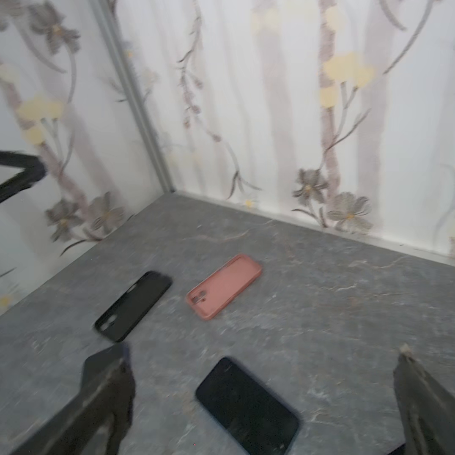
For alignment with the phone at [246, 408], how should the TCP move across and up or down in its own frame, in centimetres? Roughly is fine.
The sideways and vertical offset from the gripper's axis to the phone at [246, 408] is 2 centimetres to the left and 31 centimetres down.

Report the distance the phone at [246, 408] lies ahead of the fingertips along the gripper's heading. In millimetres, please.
The fingertips would come level with the phone at [246, 408] after a forward move of 175 millimetres.

